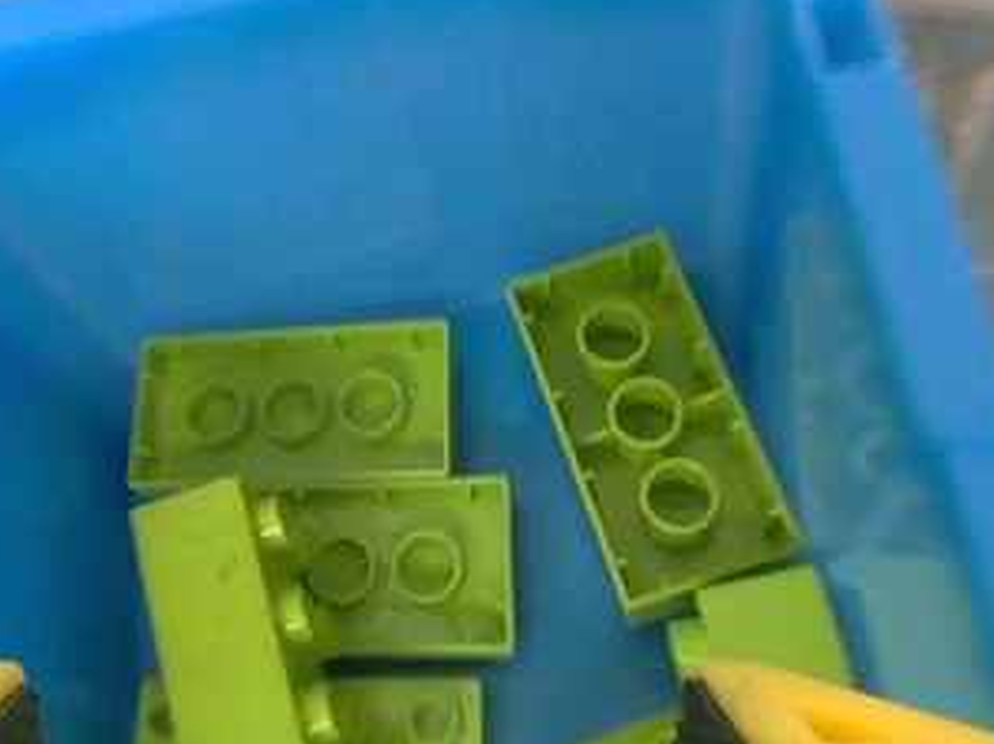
Were the wrist camera rolled upside down about its lens axis, would the green lego at 679,485 show up to the left or right of the small green block at 343,403?

Left

Using pixel coordinates with the origin at the top-left corner, does the small green block at 343,403 have a larger x value than the green lego at 679,485?

No

